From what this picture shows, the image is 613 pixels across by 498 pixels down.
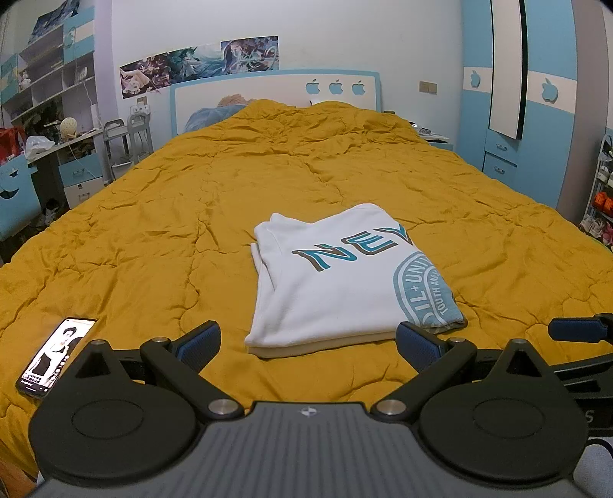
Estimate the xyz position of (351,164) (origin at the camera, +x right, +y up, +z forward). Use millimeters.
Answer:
(154, 309, 914)

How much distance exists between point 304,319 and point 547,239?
1.863 ft

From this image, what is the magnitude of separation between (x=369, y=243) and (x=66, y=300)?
0.51 metres

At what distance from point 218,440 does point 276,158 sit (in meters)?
1.10

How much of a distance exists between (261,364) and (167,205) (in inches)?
22.08

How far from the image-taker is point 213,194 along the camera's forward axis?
28.46 inches

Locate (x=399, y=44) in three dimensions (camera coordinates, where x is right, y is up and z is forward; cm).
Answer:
(71.0, 162.0, 164.2)

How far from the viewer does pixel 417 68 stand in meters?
1.75

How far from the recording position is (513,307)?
0.30 m

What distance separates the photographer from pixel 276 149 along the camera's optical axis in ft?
3.83

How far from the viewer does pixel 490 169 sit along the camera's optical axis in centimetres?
174.7

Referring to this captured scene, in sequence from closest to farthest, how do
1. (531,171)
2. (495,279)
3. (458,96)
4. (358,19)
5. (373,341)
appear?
(373,341) < (495,279) < (531,171) < (358,19) < (458,96)

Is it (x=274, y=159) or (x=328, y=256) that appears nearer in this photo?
(x=328, y=256)

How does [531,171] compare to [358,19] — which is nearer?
[531,171]

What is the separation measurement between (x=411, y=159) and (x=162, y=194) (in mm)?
889

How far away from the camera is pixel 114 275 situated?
39.9cm

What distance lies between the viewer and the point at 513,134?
4.535 ft

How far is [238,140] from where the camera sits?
1330 millimetres

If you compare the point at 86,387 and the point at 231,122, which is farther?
the point at 231,122

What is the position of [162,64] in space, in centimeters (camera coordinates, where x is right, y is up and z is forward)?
(-107.7, 143.9, 156.7)

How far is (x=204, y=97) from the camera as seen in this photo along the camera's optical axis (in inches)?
68.12

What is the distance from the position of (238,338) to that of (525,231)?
0.61m

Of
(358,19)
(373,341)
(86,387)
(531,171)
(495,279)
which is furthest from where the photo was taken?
(358,19)
